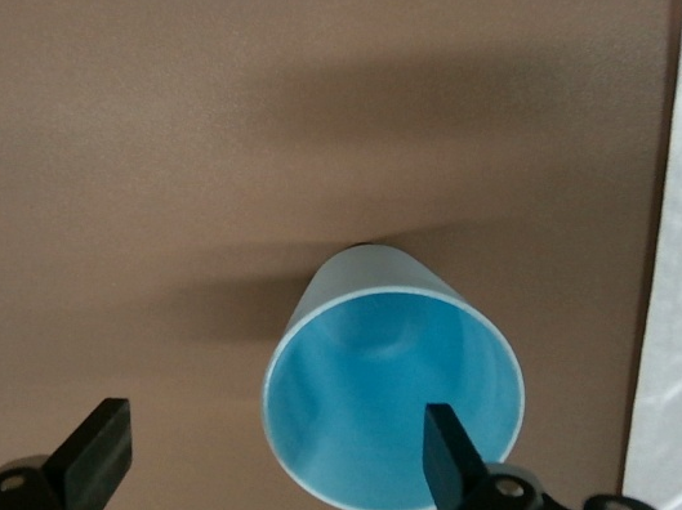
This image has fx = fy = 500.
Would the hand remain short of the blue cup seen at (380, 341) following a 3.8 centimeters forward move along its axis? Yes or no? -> yes
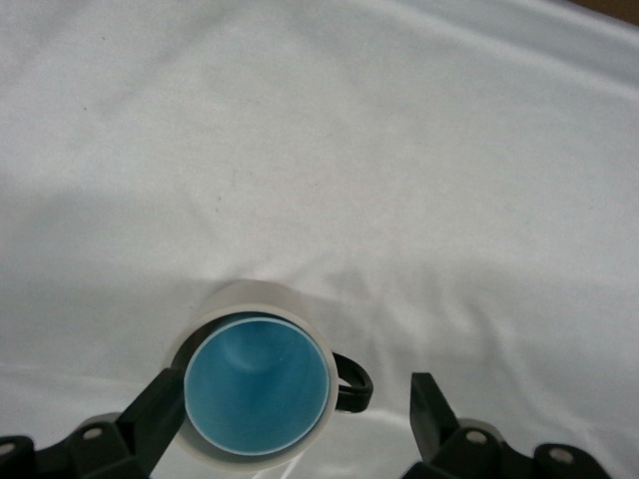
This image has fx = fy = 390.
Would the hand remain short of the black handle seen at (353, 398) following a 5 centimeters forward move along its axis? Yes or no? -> yes
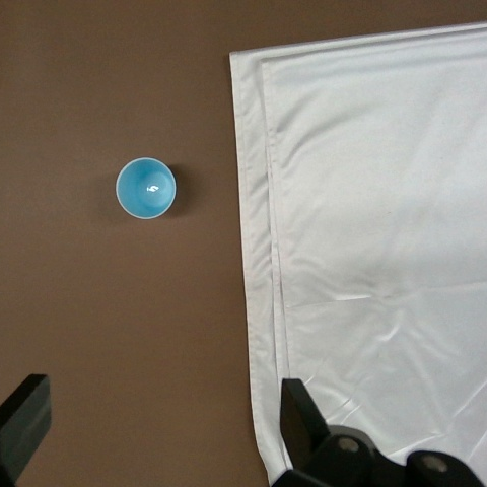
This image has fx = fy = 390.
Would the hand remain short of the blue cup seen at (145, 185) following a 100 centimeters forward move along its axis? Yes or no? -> no
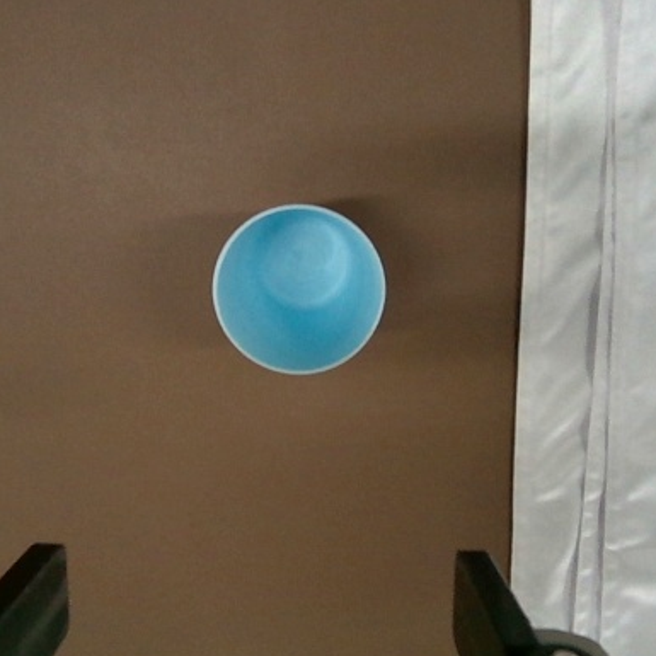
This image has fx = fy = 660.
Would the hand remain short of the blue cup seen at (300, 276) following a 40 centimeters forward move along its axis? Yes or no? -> no
